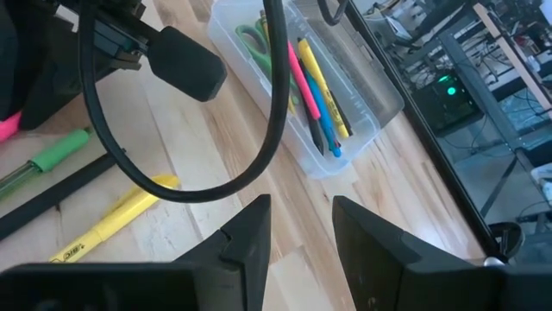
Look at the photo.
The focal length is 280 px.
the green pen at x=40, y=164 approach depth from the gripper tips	0.057 metres.
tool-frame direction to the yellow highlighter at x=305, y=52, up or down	Up.
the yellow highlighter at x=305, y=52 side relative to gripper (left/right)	Right.
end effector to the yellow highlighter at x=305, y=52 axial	0.279 metres.
